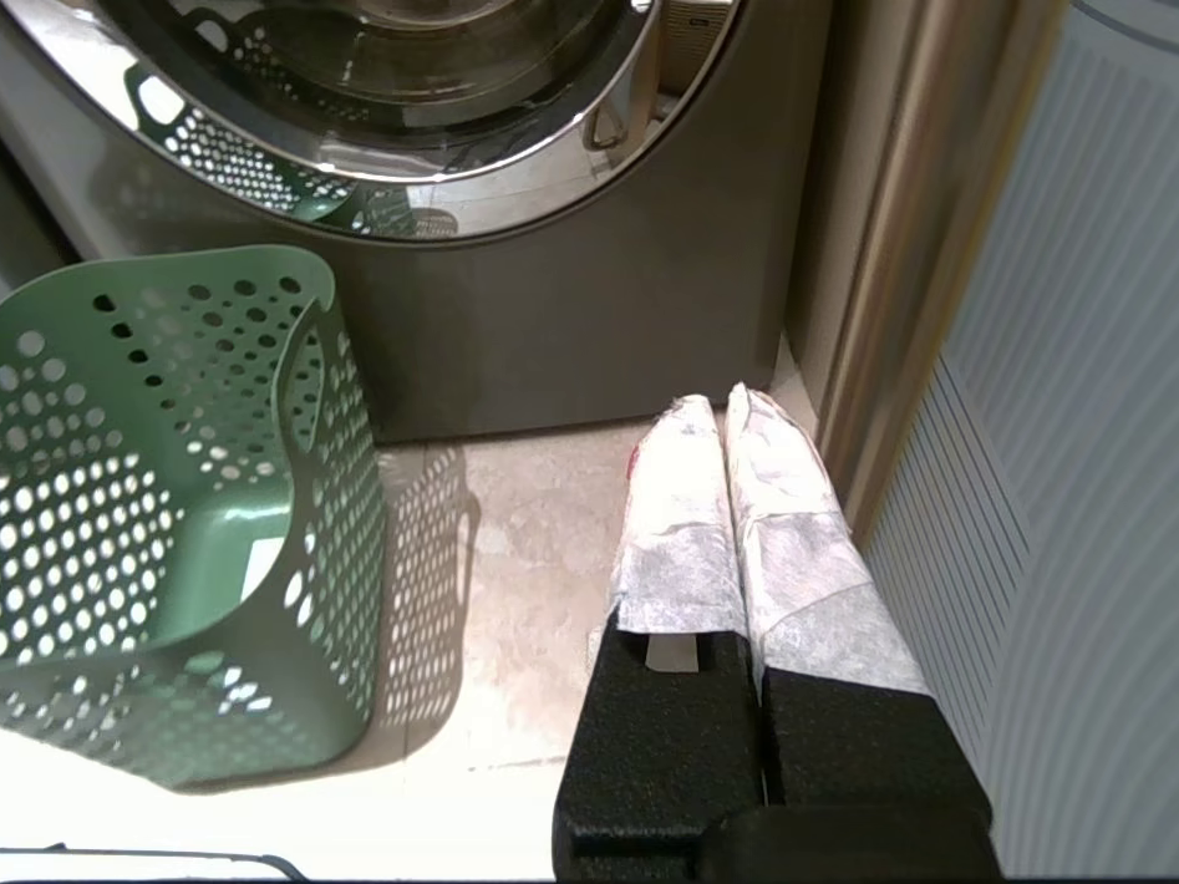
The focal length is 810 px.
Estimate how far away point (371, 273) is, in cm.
74.9
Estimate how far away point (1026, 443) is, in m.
0.37
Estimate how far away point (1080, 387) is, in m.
0.33
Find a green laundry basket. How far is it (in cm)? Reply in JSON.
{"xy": [166, 410], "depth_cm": 79.1}
